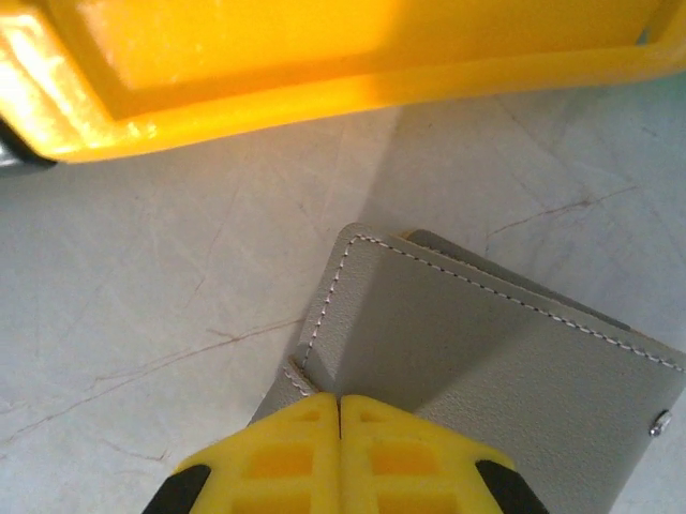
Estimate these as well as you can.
Quick one: depth of the card holder near (x=483, y=343)? Answer in a sentence.
Answer:
It's about 9.4 cm away.
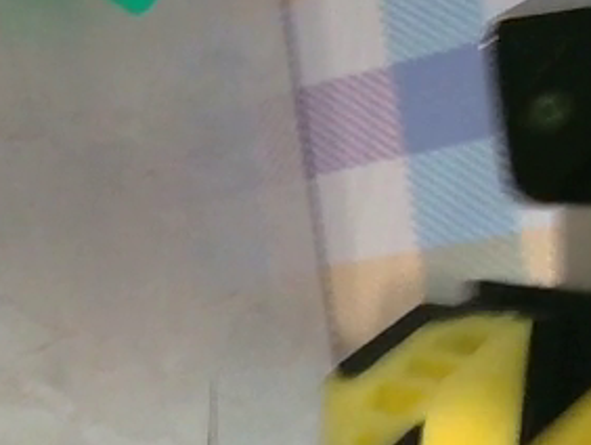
Quick one: depth of pixel (x=53, y=101)? Answer in a sentence.
Answer:
It's about 36.0 cm away.
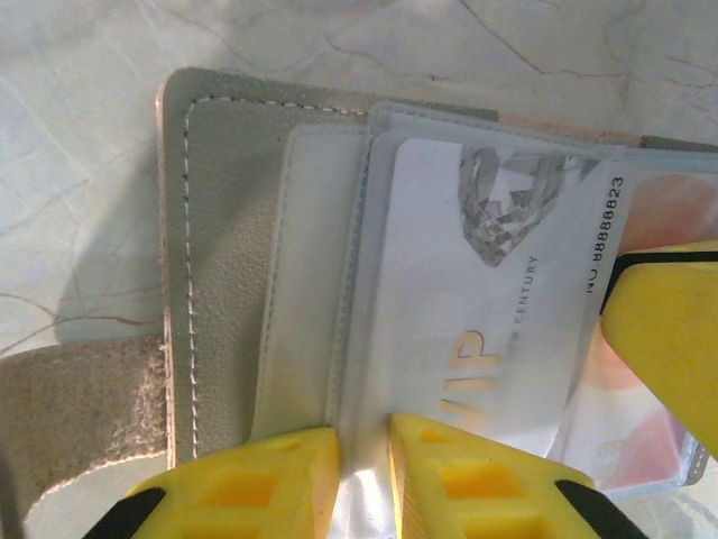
Quick one: depth of the whitish-grey credit card near (x=471, y=326)? Answer in a sentence.
Answer:
It's about 8.4 cm away.
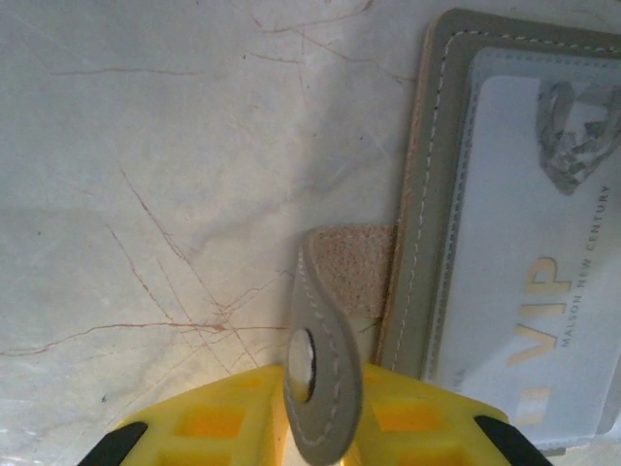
Quick one: depth of the whitish card near (x=524, y=243)? Answer in a sentence.
Answer:
It's about 8.5 cm away.
